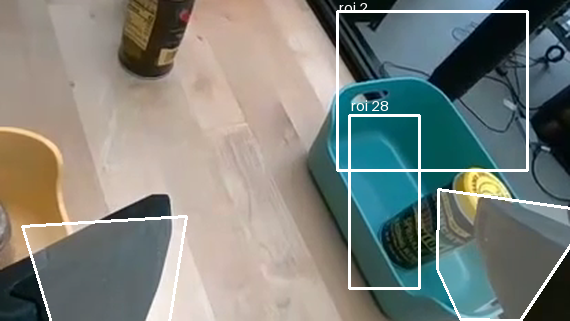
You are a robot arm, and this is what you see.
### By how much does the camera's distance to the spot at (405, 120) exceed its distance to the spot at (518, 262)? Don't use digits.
three hundred fifty-nine millimetres

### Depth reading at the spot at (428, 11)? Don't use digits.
two thousand four hundred eighty-four millimetres

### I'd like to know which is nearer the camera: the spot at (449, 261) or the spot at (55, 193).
the spot at (55, 193)

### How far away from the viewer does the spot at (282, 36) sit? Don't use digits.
four hundred ninety-nine millimetres

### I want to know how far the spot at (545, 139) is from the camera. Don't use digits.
two thousand two hundred fifty-one millimetres

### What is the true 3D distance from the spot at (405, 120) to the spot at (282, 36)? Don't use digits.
one hundred sixty-seven millimetres

